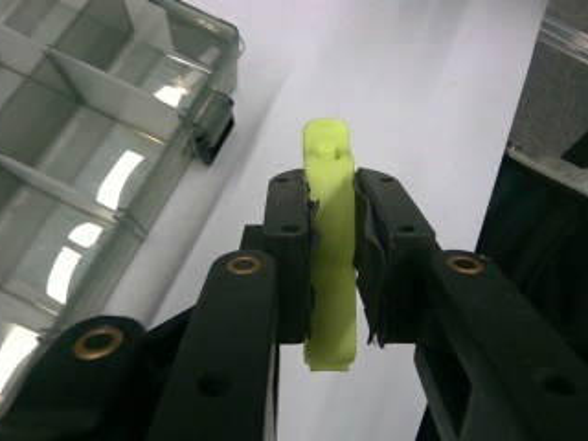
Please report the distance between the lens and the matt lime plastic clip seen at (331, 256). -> Roughly 10 cm
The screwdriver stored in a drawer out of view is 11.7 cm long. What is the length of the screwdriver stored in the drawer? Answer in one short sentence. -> The screwdriver is 11.7 cm long.
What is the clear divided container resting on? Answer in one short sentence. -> The clear divided container is on a white surface.
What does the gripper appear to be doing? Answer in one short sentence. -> The gripper is holding a lime-coloured plastic item between its jaws.
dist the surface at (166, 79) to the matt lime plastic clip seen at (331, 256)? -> Roughly 17 cm
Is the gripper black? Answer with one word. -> Yes
